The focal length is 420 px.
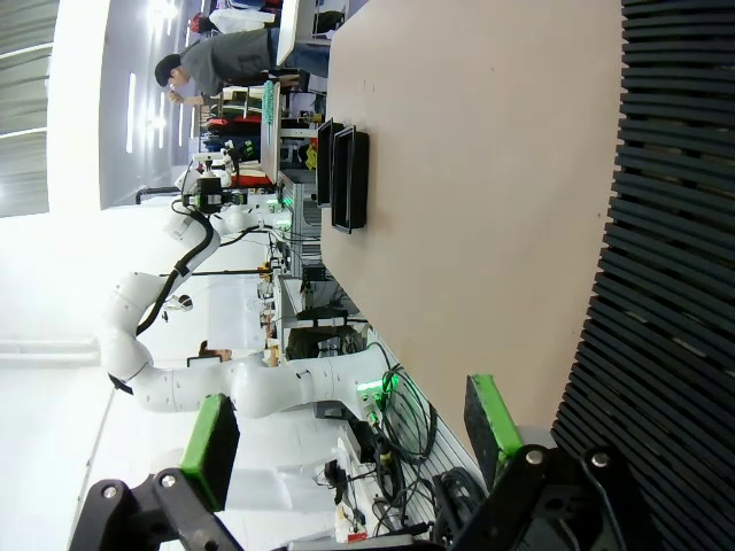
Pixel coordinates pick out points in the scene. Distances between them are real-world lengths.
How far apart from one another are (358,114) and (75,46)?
402.4 centimetres

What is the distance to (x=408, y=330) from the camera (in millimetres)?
576

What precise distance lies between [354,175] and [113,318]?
0.69m

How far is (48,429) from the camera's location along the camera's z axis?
2.92 meters

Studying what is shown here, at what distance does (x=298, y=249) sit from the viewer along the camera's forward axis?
2.64 m

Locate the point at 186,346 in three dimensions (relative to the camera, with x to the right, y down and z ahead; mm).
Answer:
(-1503, 510, 3165)

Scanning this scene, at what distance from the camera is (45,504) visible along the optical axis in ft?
7.12

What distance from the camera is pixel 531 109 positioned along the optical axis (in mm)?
304

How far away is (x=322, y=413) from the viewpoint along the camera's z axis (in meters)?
3.89

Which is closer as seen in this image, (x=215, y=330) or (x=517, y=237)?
(x=517, y=237)

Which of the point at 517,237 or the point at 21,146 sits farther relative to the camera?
the point at 21,146

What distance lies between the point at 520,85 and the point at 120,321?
969 millimetres

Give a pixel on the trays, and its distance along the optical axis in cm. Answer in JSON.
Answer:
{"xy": [350, 179], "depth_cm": 71.3}

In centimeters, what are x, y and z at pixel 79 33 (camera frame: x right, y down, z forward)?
(-279.8, -241.2, 277.3)

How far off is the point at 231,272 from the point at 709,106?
295.2cm

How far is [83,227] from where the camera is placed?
3.53m

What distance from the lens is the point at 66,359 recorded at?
3.80 meters

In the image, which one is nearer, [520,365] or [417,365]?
[520,365]
